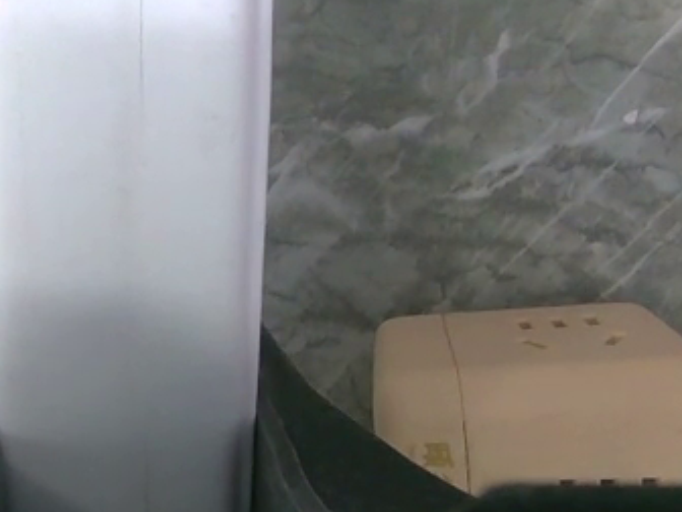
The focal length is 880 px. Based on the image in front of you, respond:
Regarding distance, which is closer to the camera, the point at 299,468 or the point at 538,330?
the point at 299,468

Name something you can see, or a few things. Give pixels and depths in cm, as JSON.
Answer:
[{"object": "white power strip", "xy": [106, 45], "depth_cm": 7.6}, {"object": "beige cube adapter", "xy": [553, 399], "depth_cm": 15.5}]

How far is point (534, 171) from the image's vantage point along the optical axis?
0.20m

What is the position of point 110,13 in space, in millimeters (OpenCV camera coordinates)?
(-20, -21, 75)

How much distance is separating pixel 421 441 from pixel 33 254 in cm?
9.2

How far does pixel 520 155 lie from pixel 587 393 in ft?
0.22

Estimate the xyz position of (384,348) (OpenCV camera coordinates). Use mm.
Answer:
(8, 19, 184)

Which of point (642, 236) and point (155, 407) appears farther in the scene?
point (642, 236)

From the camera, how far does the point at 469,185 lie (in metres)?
0.21

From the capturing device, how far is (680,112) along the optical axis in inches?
7.95

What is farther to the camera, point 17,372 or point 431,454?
point 431,454

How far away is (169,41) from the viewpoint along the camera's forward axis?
7.7 centimetres

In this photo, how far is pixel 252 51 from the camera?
0.08m

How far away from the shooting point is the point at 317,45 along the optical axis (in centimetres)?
20.2

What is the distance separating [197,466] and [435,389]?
73 millimetres

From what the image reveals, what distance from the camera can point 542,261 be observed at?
0.21 meters

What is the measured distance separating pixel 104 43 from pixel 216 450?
45 mm

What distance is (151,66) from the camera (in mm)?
78
